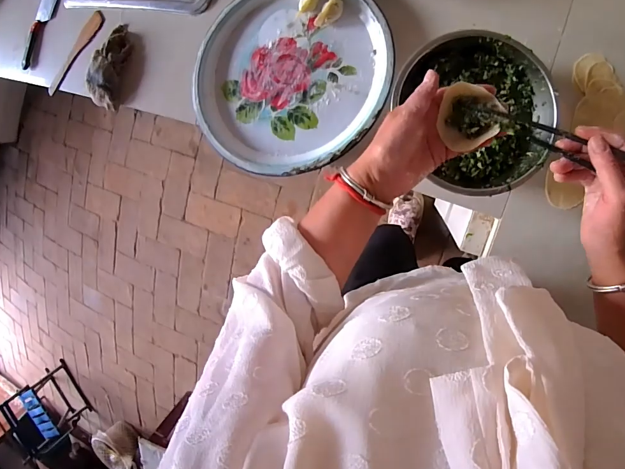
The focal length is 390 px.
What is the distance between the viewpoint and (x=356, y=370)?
22.1 cm

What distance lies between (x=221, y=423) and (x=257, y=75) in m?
0.51

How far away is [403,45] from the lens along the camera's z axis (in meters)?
0.52

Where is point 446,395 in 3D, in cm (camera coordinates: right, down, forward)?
(6.9, 9.0, 19.4)

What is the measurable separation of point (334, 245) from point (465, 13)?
0.41m

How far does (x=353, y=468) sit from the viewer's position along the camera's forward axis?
16.9 cm

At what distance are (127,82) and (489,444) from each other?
0.75 m

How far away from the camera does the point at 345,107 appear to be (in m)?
0.55

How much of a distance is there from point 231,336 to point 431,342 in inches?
7.78

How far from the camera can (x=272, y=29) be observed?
56.4cm

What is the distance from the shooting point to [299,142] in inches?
22.84

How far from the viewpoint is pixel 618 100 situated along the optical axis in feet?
1.45

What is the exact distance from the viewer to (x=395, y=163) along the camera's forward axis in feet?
1.18

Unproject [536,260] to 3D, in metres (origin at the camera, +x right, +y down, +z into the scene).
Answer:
(0.331, 0.039, 0.516)

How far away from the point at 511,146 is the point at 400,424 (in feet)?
1.42

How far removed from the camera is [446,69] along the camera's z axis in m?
0.47

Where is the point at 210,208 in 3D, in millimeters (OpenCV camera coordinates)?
(-397, -95, 1472)
